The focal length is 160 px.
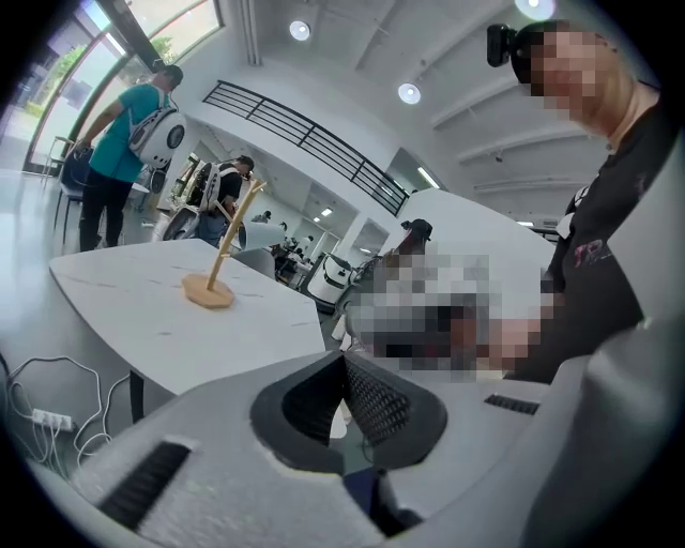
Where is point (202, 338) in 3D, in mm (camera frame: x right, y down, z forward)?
(-279, 134, 250)

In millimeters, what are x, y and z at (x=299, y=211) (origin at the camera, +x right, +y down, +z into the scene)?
(-1438, -2019, 5108)

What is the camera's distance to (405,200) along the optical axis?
401.6 cm

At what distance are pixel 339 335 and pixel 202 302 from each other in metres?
2.043

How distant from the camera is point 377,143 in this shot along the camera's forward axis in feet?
11.349

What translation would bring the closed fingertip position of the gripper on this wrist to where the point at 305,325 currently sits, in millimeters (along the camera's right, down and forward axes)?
(-141, 143, 451)

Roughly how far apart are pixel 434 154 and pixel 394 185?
1621 mm

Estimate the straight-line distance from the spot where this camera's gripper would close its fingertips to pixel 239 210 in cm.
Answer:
43.0

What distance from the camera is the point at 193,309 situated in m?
0.295

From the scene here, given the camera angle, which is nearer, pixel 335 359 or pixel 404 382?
pixel 404 382

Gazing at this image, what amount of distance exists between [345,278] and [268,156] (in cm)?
342.0

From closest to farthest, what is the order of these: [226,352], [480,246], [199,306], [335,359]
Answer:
1. [335,359]
2. [226,352]
3. [199,306]
4. [480,246]

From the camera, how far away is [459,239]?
2160mm

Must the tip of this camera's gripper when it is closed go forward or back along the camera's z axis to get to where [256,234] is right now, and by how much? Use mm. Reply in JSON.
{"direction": "forward", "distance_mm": 298}

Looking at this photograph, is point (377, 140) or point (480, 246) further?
point (377, 140)

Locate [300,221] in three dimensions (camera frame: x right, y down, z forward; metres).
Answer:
(-1.395, -1.688, 5.136)

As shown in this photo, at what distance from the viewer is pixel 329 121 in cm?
310.4

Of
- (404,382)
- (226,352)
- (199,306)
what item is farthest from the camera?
(199,306)

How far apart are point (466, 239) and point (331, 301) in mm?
2475

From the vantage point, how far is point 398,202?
4.028 meters

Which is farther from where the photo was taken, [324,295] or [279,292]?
[324,295]

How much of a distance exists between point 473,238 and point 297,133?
14.005ft

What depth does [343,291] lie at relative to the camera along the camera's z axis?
306.5 centimetres

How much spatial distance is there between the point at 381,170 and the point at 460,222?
8.030ft

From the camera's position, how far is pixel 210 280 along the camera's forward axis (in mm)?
382

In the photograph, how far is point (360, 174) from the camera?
365.1 cm

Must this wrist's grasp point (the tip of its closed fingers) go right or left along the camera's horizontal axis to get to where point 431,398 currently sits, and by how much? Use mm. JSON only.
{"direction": "right", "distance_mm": 29}
